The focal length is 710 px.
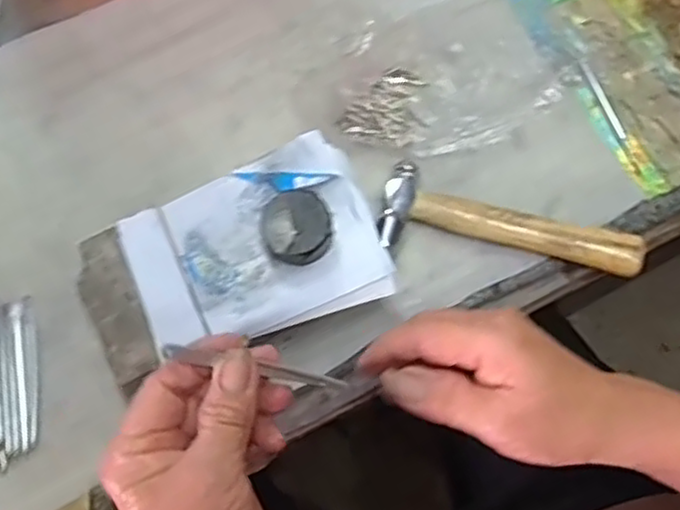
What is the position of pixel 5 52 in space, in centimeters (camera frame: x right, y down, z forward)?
(-23.0, -13.9, 48.8)

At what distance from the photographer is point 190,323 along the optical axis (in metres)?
0.390

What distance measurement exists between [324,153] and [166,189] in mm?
114

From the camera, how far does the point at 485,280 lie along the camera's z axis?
430 millimetres

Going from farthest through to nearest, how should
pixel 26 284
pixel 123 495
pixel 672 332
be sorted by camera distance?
pixel 672 332 → pixel 26 284 → pixel 123 495

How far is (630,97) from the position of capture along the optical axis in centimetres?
46.9

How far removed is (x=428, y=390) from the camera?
317 mm

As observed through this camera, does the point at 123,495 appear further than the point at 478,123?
No

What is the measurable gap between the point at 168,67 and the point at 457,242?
230mm

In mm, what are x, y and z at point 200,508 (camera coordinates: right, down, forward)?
(-54, 98, 275)

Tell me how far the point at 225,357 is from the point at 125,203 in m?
0.195

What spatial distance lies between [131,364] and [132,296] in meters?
0.038

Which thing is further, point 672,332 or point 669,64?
point 672,332

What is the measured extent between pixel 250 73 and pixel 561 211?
22.3cm

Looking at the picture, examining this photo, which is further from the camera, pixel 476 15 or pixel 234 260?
pixel 476 15

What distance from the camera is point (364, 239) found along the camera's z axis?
401mm

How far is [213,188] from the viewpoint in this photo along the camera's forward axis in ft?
1.359

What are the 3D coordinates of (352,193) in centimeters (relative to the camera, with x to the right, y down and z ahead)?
(0.7, -3.5, 40.7)

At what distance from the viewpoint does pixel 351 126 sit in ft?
1.528

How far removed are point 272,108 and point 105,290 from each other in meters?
0.162

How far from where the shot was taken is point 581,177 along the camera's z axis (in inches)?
17.88

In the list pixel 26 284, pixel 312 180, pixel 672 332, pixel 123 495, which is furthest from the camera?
pixel 672 332

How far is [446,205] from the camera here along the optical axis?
0.435 meters
